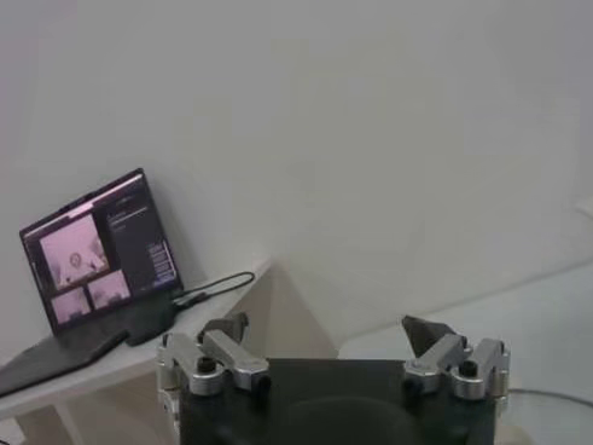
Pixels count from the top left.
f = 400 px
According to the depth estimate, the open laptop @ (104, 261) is 860 mm from the camera.
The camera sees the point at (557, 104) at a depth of 586 mm.
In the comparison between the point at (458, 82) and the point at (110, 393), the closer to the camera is the point at (458, 82).
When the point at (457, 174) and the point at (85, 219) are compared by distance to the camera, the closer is the point at (457, 174).
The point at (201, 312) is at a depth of 585 mm.
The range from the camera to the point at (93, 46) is 801 mm.
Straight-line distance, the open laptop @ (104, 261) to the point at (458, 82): 772 mm.
